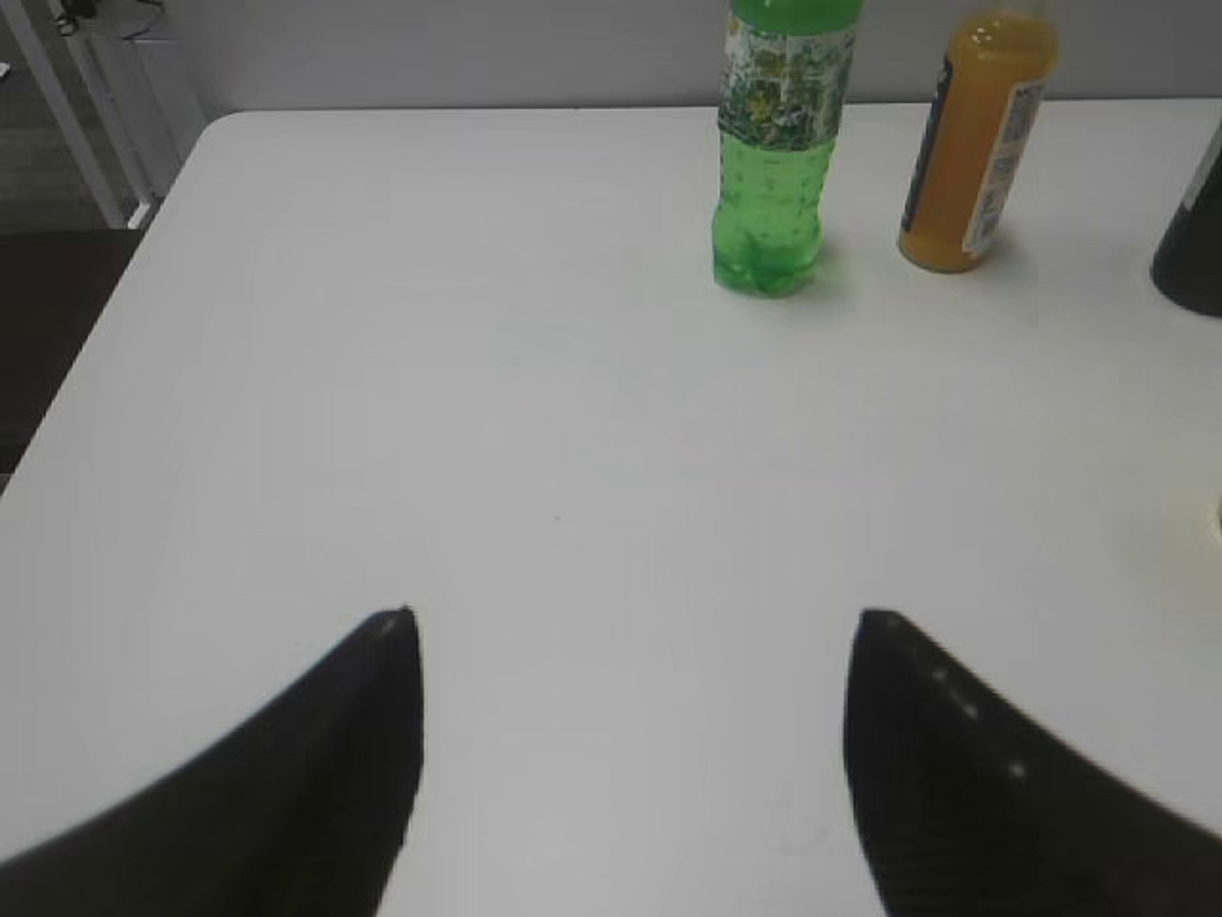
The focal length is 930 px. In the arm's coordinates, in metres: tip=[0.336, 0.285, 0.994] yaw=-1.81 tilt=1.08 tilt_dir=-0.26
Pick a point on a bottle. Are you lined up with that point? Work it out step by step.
Bottle: at (787, 46)
Spot straight below the gripper: below the picture
Offset right in the picture ≈ 0.080 m
Offset up in the picture ≈ 0.373 m
Picture right, in the arm's axes = (cos(yaw), sin(yaw)) = (cos(-1.81), sin(-1.81)) = (-0.237, -0.972)
Picture up, in the arm's axes = (-sin(yaw), cos(yaw)) = (0.972, -0.237)
Move = offset right * picture right + offset up * picture up = 0.080 * (-0.237, -0.972) + 0.373 * (0.972, -0.237) = (0.344, -0.166) m
New position = tip + move = (0.336, 0.285) + (0.344, -0.166) = (0.680, 0.119) m
Distance to move = sqrt(0.344^2 + (-0.166)^2) = 0.382 m
Lined up (within 0.02 m)? 0.382 >= 0.02, so no
